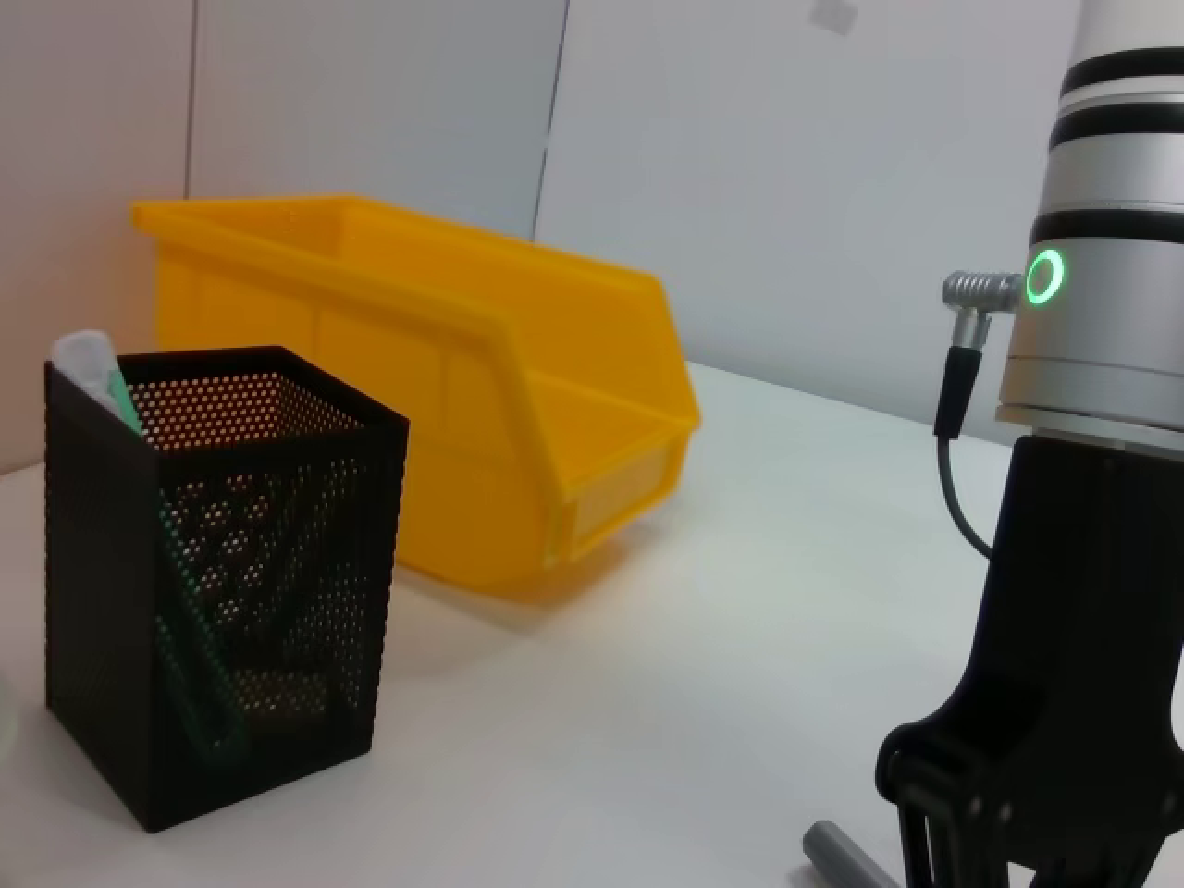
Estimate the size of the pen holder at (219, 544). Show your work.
Physical size: about 13.0 cm
Edge pixels: (225, 352), (229, 802)
Size in the image = sqrt((229 - 225)^2 + (802 - 352)^2) = 450 px
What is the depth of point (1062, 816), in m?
0.25
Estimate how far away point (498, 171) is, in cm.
82.4
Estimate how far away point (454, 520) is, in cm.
44.0
